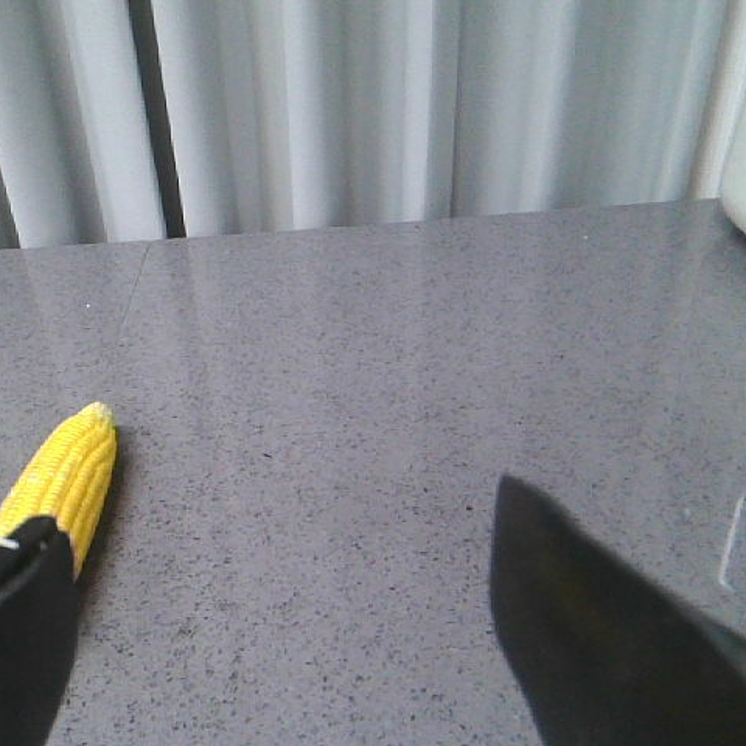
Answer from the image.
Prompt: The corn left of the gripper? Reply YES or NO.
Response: YES

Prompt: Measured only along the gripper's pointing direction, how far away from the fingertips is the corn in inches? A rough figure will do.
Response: ~10 inches

